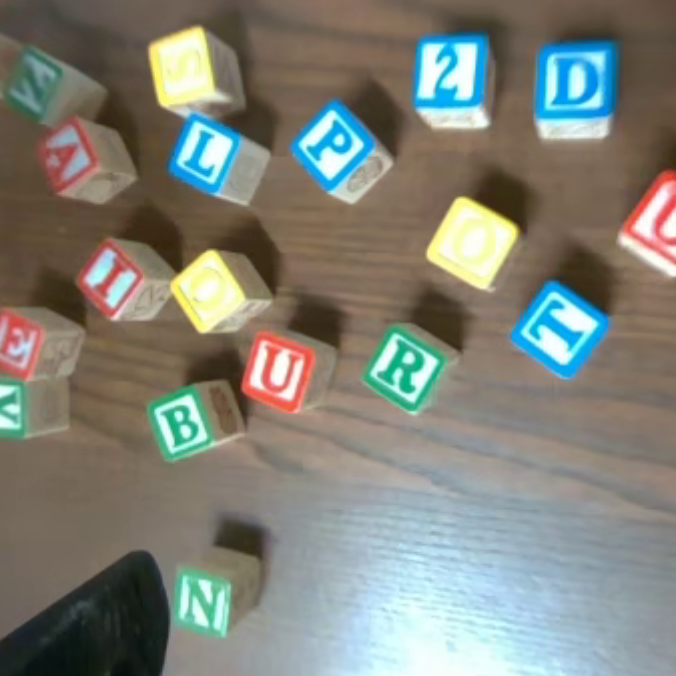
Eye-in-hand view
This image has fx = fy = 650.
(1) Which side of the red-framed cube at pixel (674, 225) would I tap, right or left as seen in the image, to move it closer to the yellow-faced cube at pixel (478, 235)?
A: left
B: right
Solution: B
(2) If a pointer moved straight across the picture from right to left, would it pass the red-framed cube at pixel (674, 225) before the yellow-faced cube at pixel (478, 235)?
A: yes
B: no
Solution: A
